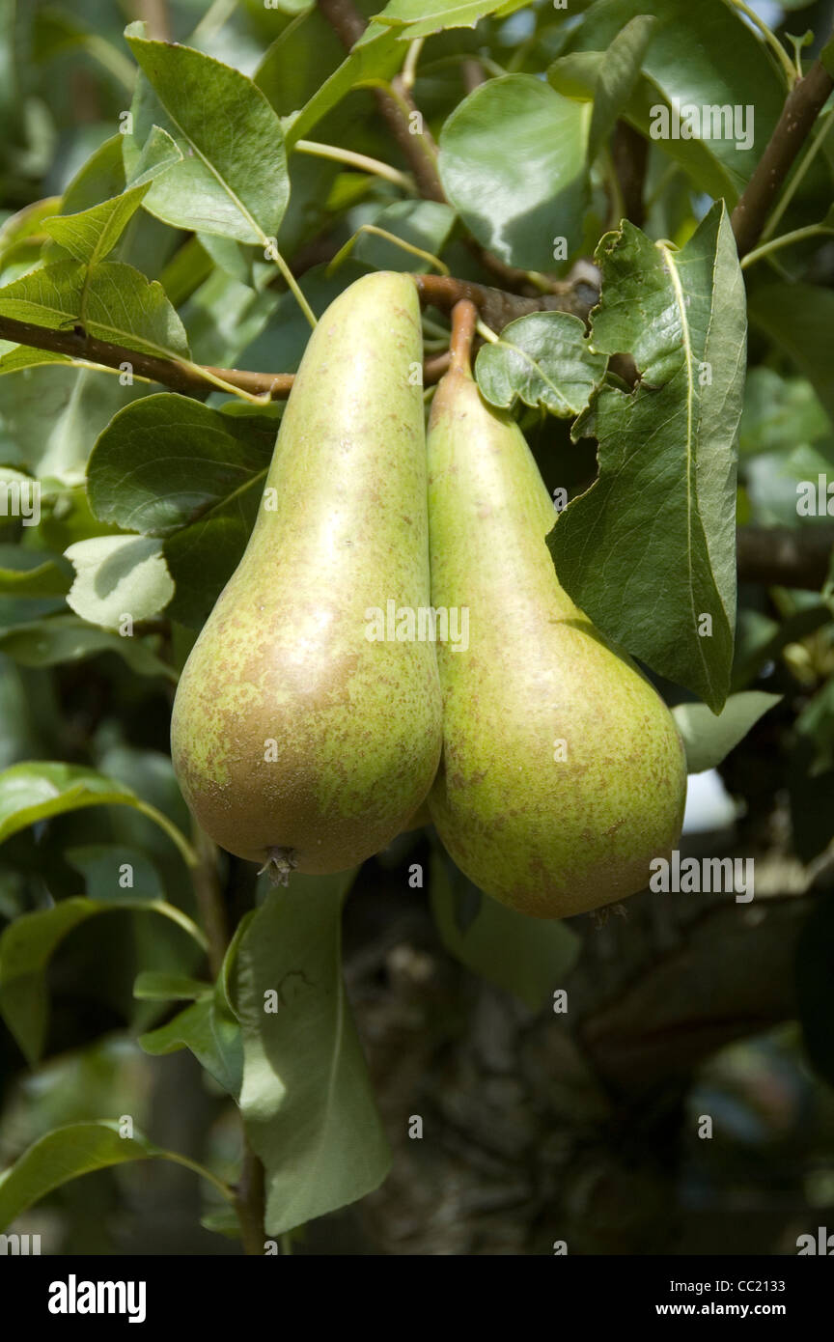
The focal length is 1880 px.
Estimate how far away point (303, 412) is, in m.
0.43
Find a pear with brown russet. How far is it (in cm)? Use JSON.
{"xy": [535, 687], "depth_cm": 40.8}
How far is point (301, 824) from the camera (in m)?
0.40
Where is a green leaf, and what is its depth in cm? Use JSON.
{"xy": [665, 457], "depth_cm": 42.8}
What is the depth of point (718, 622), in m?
0.41
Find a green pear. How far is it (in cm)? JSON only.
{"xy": [322, 615], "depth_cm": 39.6}
